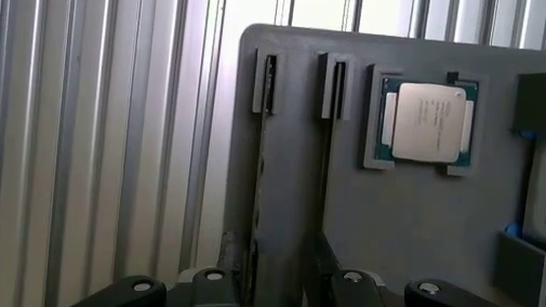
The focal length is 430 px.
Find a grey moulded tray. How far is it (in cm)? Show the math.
Position in the image: (414, 221)
Edges: (230, 165), (523, 192)
Span in pixels = sqrt((523 - 230)^2 + (192 - 165)^2) = 294 px
True span: about 17.3 cm
Depth = focal length * true span / span in pixels = 430 * 17.3 / 294 = 25.3 cm
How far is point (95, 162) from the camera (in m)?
0.253
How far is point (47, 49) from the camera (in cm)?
24.9
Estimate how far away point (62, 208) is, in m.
0.256
